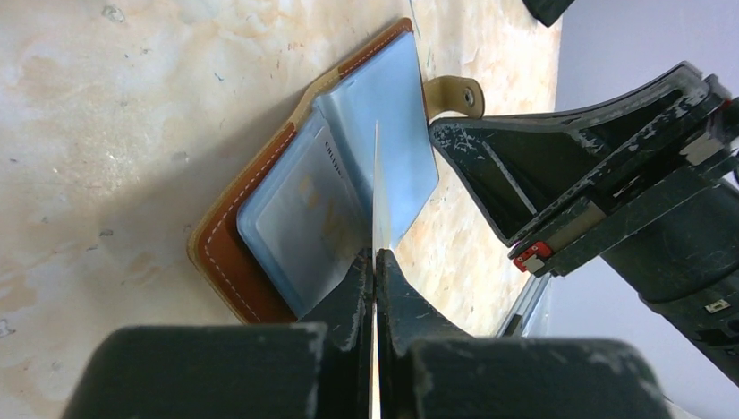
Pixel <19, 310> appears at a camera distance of 4 inches.
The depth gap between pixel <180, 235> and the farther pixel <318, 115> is 1 inch.
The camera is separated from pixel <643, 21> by 19 inches.
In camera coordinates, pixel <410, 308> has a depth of 3 inches.
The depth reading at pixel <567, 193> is 7 inches.
